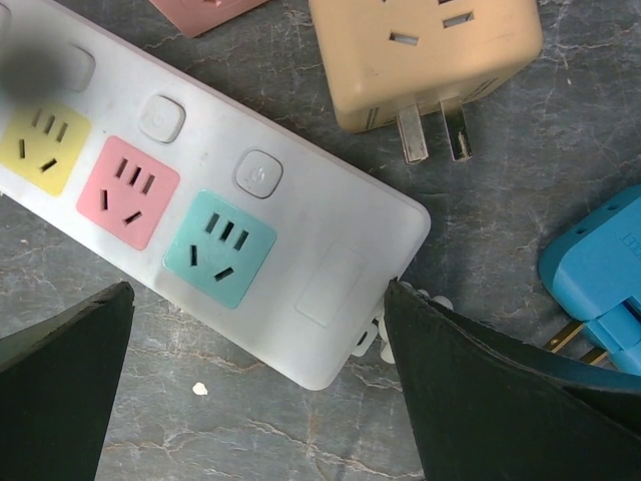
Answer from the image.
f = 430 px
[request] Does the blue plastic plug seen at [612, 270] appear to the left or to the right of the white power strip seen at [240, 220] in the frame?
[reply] Right.
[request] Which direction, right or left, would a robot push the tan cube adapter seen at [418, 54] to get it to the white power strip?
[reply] Left.
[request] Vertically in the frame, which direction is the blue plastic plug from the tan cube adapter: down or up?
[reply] Down.
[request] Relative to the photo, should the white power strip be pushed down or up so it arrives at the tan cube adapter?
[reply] Up.
